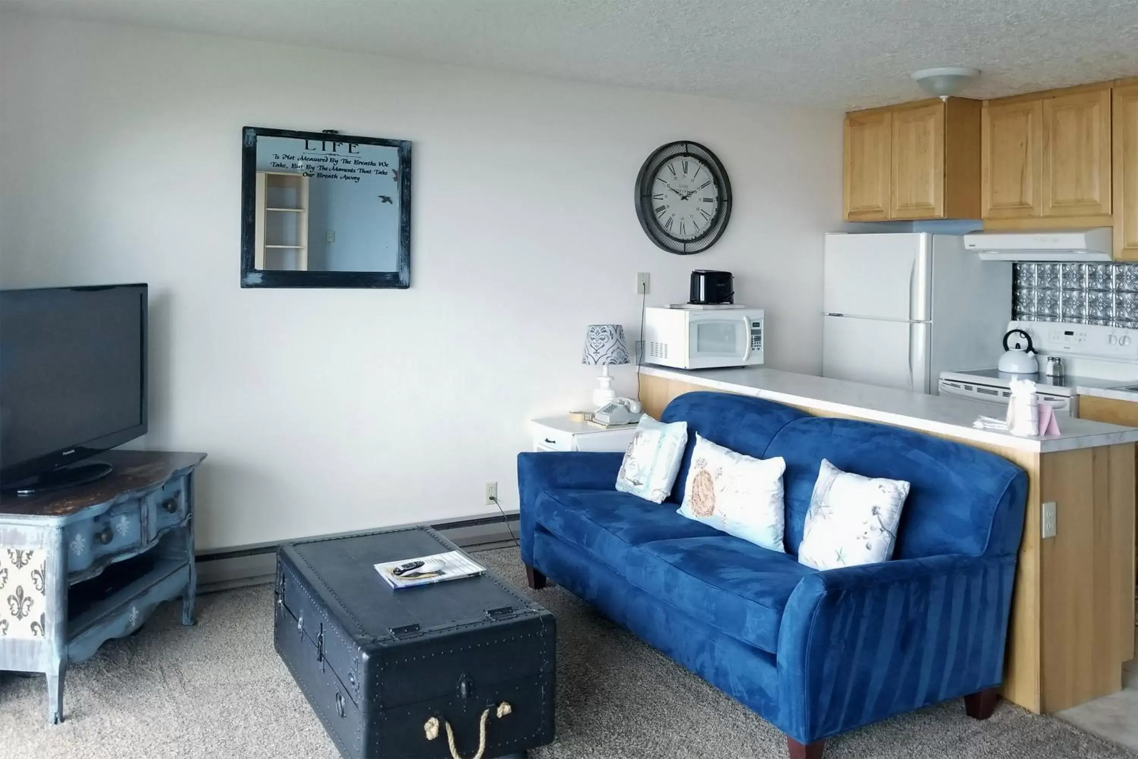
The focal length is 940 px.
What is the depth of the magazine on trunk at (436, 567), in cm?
292.2
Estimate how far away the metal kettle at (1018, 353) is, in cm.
497.3
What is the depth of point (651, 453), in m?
3.867
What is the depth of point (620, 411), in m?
4.586
